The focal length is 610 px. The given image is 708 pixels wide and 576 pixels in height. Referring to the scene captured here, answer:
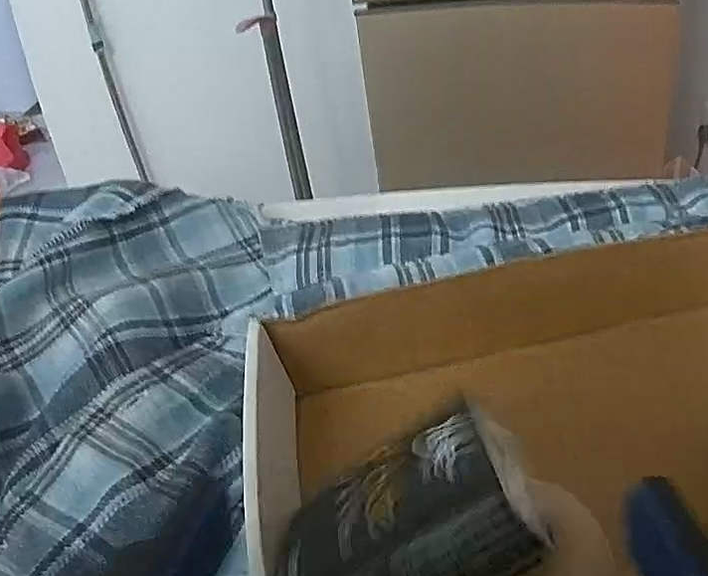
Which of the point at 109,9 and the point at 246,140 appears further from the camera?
the point at 246,140

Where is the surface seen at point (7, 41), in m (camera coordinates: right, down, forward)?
(-1.935, -1.352, 2.773)

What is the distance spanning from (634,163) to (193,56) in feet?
3.484

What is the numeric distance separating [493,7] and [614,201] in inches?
25.79

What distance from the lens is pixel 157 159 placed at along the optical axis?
1607 millimetres

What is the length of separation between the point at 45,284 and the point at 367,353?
16.1 centimetres

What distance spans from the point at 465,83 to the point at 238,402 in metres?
0.815

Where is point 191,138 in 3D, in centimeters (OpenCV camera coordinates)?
(-44.0, -39.8, 156.6)

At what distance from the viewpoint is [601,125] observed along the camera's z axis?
3.104 ft

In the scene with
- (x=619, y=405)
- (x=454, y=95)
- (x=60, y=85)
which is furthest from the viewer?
(x=60, y=85)

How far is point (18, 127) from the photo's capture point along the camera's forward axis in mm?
2776

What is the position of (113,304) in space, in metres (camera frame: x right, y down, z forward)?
(-0.108, 0.006, 0.258)

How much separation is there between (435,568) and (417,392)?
0.122 m

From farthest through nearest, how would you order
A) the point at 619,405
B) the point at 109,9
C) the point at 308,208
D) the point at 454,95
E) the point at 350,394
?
the point at 109,9 → the point at 454,95 → the point at 308,208 → the point at 350,394 → the point at 619,405

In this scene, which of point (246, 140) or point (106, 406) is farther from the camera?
point (246, 140)

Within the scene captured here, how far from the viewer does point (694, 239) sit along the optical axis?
22.1cm

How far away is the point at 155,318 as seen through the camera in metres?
0.261

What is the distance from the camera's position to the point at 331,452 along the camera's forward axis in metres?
0.209

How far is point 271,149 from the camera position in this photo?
5.186ft

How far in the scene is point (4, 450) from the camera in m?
0.206

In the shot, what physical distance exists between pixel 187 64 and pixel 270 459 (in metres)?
1.460

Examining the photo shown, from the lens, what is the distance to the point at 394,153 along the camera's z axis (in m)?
1.012

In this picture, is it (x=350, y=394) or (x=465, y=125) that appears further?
(x=465, y=125)
